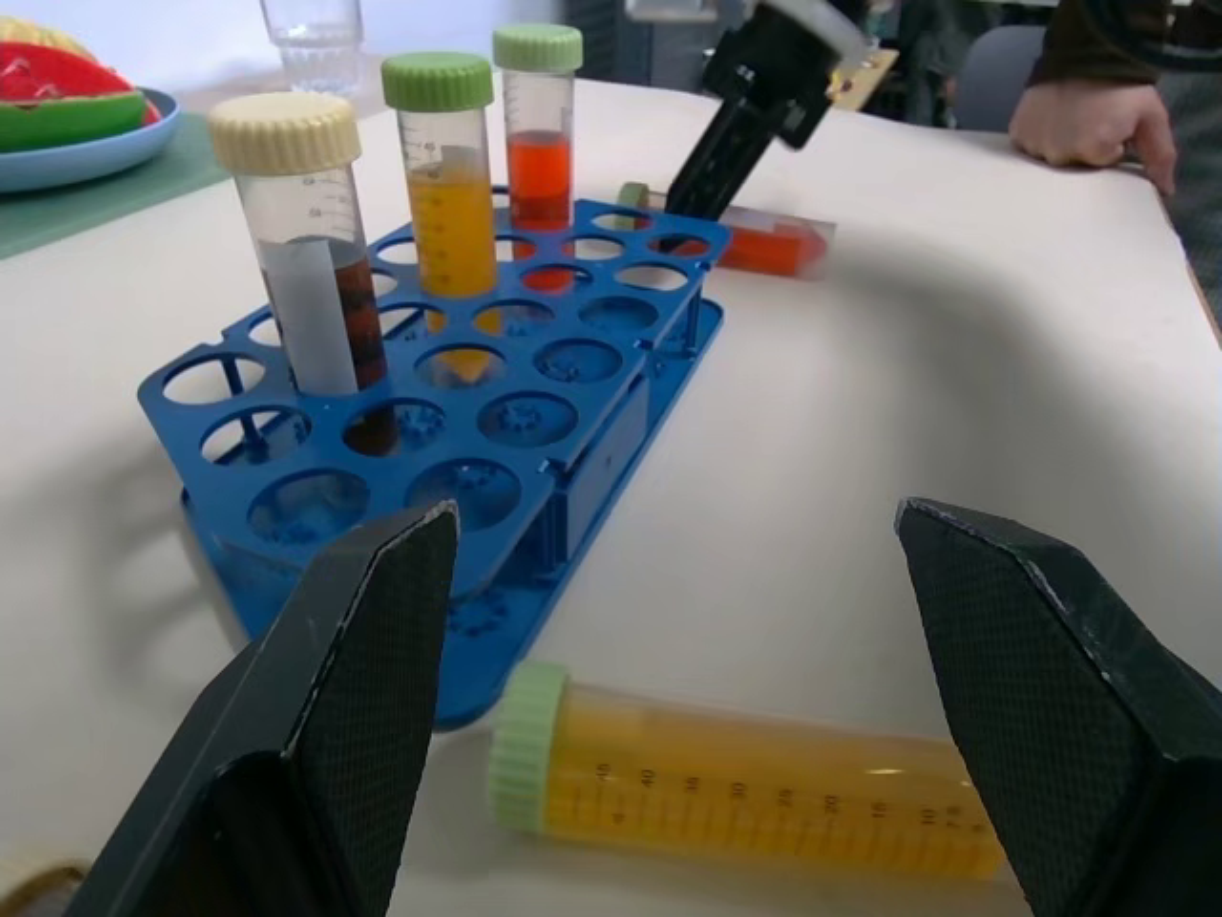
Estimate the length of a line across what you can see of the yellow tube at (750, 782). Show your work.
Real span: about 2.9 cm
Endpoints: (733, 863), (763, 721)
Apparent span = sqrt((763 - 733)^2 + (863 - 721)^2) = 145 px
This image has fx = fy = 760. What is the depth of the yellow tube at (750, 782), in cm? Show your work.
Depth = focal length * real span / apparent span = 760 * 2.9 / 145 = 15.2 cm
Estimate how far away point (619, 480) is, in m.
0.251
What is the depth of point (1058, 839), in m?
0.068
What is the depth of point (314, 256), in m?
0.190
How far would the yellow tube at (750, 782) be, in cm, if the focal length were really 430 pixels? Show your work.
Depth = focal length * real span / apparent span = 430 * 2.9 / 145 = 8.6 cm
